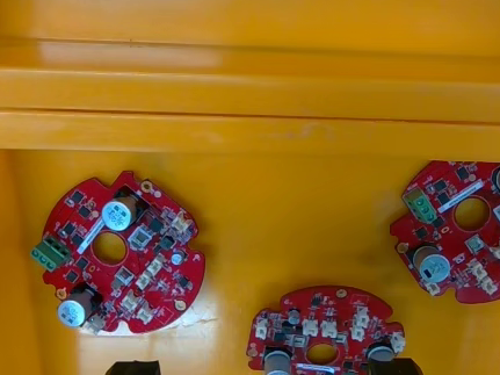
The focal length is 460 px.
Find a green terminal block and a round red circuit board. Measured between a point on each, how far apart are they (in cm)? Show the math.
Green terminal block: pixel (51, 254), depth ≈ 24.1 cm
Round red circuit board: pixel (350, 322), depth ≈ 26.2 cm
Difference across the image ≈ 16.9 cm
Depth difference = 26.2 − 24.1 = 2.1 cm
Straight-line distance = √(difference across the image² + depth difference²) = √(16.9² + 2.1²) = 17.0 cm
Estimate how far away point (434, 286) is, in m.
0.253
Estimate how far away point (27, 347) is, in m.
0.264
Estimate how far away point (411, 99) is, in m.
0.172
